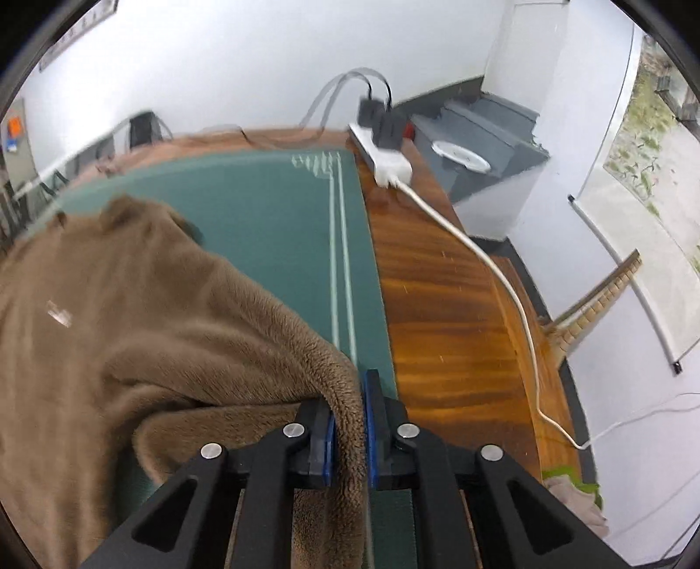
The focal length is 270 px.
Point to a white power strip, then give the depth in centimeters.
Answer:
(385, 160), 35.0 centimeters

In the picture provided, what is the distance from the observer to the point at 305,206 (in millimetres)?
294

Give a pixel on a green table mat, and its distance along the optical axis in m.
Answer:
[271,228], 0.263 m

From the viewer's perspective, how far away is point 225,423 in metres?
0.12

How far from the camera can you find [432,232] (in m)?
0.30

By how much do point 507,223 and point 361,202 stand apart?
1270 millimetres

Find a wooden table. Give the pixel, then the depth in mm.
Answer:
[446,307], 230 mm

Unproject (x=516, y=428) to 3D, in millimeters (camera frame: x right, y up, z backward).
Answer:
(127, -94, -166)

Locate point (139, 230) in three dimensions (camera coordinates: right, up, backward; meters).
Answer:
(-0.235, 0.085, -0.218)

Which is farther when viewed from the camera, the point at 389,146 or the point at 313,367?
the point at 389,146

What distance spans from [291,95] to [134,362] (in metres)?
1.89

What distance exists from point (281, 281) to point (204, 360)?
102 millimetres

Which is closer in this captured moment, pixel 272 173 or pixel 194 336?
pixel 194 336

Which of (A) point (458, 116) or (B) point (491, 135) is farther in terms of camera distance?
(A) point (458, 116)

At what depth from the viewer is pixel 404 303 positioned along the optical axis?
22.5cm

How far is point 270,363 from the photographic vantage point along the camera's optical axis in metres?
0.14

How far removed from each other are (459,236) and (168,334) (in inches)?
12.25

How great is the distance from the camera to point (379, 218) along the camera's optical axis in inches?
11.79

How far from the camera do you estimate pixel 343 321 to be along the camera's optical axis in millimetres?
205

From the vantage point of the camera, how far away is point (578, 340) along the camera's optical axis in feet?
2.36
